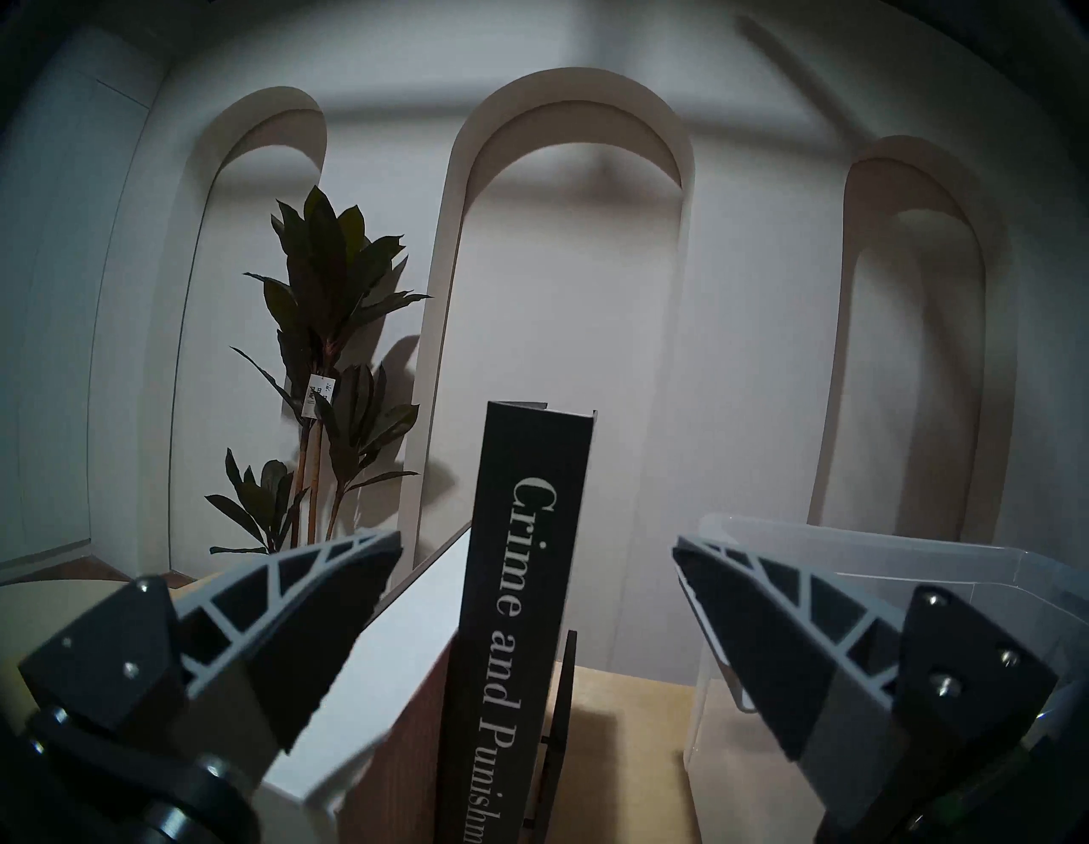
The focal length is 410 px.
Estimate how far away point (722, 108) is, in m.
1.183
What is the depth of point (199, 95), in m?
1.440
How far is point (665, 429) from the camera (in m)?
1.248
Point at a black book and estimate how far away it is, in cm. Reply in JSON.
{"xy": [534, 452], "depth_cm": 15.1}
